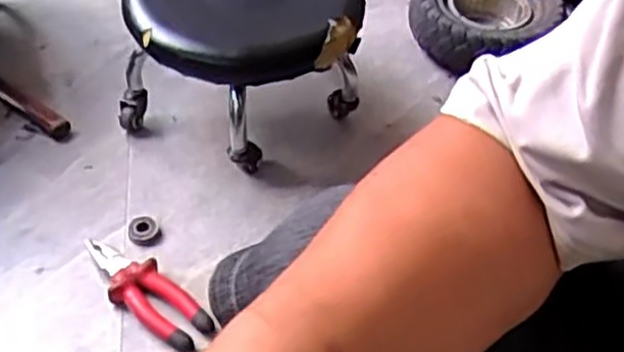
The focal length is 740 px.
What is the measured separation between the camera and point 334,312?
0.838 ft

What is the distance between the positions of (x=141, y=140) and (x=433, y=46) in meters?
0.488

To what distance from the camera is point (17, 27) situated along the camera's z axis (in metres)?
1.249

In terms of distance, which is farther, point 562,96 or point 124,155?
point 124,155

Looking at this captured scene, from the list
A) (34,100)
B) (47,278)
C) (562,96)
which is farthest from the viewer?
(34,100)

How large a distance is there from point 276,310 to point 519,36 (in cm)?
100.5

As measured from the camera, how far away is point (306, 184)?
103.5cm

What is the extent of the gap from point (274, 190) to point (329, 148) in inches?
4.81

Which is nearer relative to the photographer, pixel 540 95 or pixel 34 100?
pixel 540 95

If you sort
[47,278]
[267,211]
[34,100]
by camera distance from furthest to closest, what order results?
1. [34,100]
2. [267,211]
3. [47,278]

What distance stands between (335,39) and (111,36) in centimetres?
47.2

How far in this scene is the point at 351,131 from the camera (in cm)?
111.5

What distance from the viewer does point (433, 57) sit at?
1.221m

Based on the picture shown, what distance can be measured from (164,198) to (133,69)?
0.202 m

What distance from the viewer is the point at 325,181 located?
3.408 feet

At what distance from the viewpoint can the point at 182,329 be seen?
83.4cm

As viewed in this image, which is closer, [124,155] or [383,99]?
[124,155]

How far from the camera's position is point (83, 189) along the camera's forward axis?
100.7cm

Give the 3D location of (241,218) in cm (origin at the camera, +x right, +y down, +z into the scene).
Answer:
(-9.4, 5.7, 98.7)

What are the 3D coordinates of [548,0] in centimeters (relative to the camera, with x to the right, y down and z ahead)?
(39.5, -29.4, 123.6)

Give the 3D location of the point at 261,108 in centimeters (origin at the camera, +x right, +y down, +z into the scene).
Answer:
(-7.3, -9.7, 106.6)

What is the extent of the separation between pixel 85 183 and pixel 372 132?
42.0 centimetres

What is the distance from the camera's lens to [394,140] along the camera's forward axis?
1.109 metres
